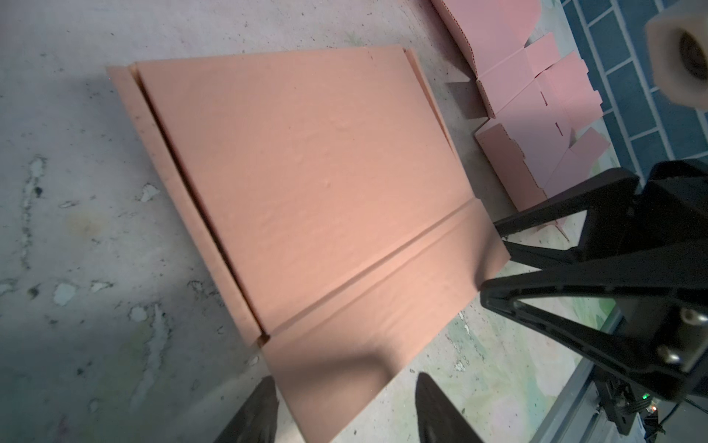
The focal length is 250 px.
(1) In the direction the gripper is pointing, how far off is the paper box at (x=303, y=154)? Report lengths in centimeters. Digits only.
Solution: 5.1
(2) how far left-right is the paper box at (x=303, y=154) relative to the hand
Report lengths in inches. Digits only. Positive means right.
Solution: -0.6
